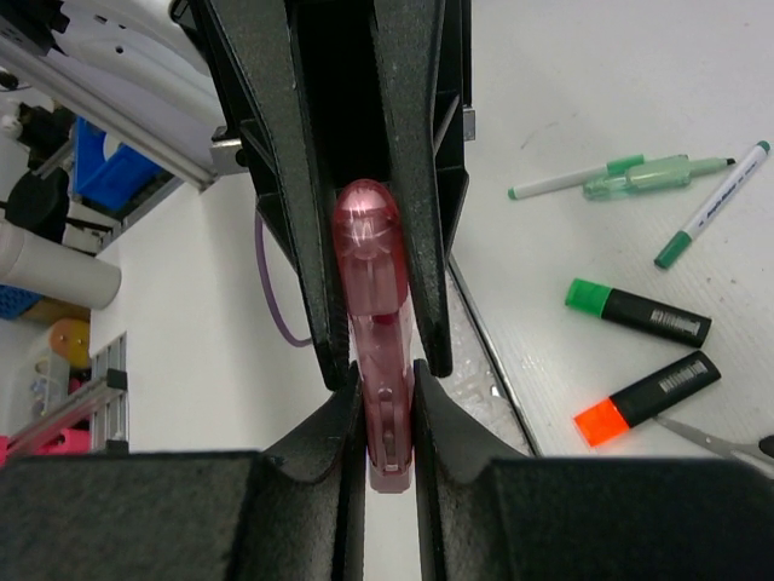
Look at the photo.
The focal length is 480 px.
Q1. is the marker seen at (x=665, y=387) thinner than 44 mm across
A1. Yes.

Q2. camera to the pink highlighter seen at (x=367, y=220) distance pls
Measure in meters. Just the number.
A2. 0.081

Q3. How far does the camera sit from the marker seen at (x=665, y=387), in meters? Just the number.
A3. 0.340

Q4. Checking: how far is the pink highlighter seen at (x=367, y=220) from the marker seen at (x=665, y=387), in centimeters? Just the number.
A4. 33.7

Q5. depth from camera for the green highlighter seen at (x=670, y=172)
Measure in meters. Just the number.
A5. 0.392

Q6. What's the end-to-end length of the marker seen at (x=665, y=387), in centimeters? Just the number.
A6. 10.3

